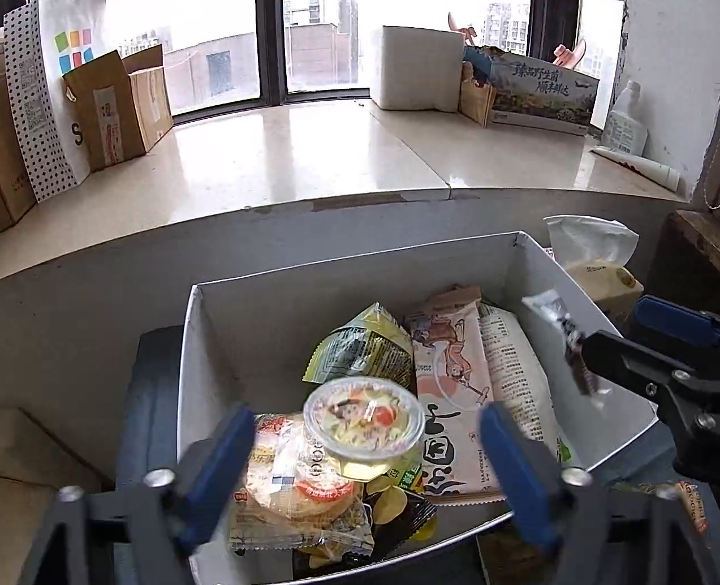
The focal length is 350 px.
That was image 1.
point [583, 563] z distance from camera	1.6 inches
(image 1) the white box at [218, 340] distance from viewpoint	10.9 inches
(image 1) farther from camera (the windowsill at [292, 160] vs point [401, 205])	the windowsill at [292, 160]
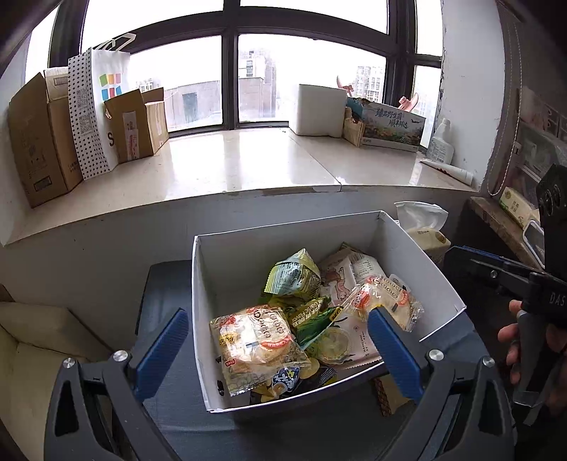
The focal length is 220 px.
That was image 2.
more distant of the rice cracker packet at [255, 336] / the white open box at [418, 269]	the white open box
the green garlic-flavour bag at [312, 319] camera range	9.2 inches
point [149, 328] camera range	10.9 inches
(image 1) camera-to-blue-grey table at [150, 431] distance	10.6 inches
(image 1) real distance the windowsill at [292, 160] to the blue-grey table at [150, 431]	13.6 inches
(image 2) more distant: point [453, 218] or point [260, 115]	point [260, 115]
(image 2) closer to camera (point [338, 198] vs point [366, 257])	point [366, 257]
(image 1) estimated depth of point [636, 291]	11.9 inches
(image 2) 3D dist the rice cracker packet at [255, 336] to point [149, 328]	7.8 inches
